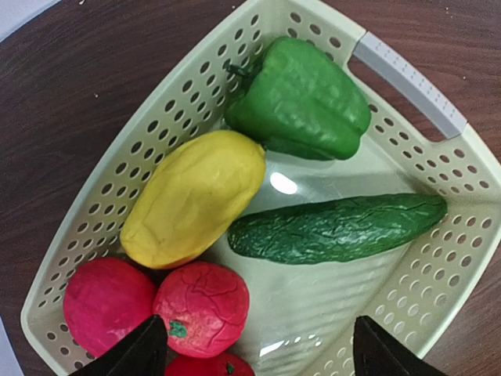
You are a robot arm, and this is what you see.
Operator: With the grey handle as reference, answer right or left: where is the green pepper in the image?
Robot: left
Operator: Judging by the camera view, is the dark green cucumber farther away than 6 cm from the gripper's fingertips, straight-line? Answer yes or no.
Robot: Yes.
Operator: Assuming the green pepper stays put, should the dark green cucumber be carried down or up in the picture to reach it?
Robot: up
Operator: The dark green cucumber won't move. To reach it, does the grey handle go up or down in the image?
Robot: down
